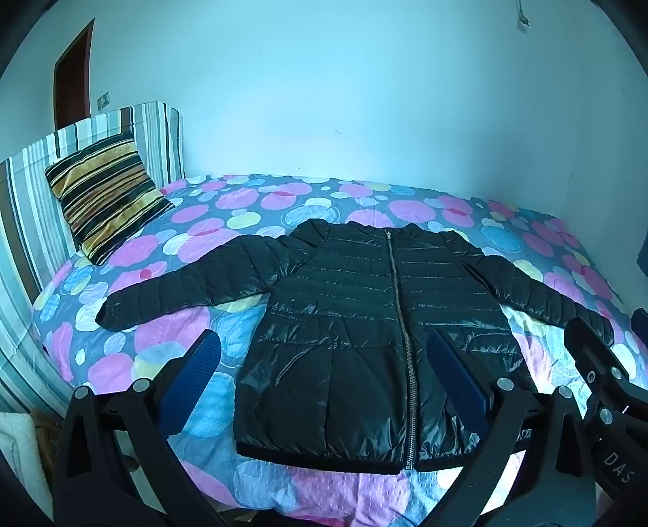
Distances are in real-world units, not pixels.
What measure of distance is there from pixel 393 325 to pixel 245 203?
627 millimetres

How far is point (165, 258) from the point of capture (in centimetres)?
52.0

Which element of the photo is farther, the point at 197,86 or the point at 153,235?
the point at 197,86

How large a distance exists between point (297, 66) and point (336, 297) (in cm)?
86.8

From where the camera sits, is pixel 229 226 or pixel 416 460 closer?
pixel 416 460

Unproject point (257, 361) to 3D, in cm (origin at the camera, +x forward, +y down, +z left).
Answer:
(27.9, 12.0, 8.1)

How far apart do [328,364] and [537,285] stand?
50.4cm

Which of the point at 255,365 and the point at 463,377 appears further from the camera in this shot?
the point at 255,365

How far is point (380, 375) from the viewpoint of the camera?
258 mm

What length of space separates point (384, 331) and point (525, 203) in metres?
0.998

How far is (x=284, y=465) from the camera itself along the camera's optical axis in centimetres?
19.4

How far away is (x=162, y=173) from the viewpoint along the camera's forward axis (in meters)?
0.903

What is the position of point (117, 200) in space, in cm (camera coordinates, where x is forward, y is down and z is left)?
(58.1, -20.0, 66.7)

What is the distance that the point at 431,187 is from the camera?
892 mm

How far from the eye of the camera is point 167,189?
2.899ft

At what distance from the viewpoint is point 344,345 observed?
302 mm

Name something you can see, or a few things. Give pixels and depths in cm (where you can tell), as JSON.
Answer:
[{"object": "shiny black puffer jacket", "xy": [348, 333], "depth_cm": 31.9}, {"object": "striped headboard", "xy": [24, 227]}, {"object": "bed", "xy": [284, 203], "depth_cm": 76.0}, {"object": "striped cushion", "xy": [105, 195]}]

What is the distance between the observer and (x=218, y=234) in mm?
609
